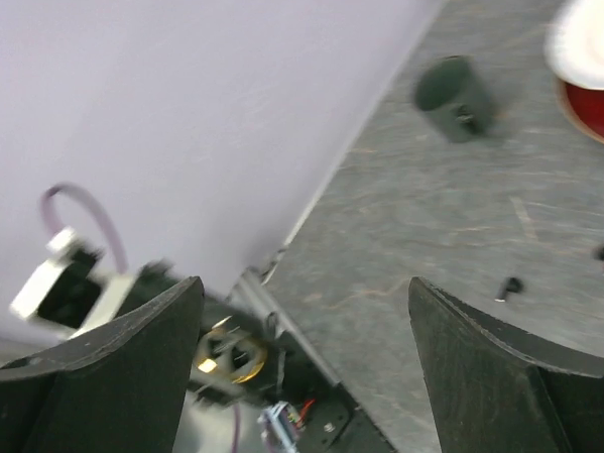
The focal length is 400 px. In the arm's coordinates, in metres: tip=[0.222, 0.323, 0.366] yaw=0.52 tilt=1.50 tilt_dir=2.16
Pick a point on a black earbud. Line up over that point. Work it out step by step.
Black earbud: pixel (512, 286)
Where the gripper would land: (568, 412)
Gap right in the picture ≈ -0.009 m
Gap up in the picture ≈ 0.131 m
Picture right, in the arm's axes = (cos(yaw), sin(yaw)) = (cos(0.52), sin(0.52)) = (0.868, 0.497)
Picture up, in the arm's axes = (-sin(yaw), cos(yaw)) = (-0.497, 0.868)
Move = gap right × picture right + gap up × picture up = -0.009 × (0.868, 0.497) + 0.131 × (-0.497, 0.868) = (-0.073, 0.109) m
New position = tip + move = (0.222, 0.323) + (-0.073, 0.109) = (0.149, 0.432) m
Length of the move = √((-0.073)² + 0.109²) = 0.131 m
Lined up before the move (within 0.02 m)? 0.131 ≥ 0.02, so no
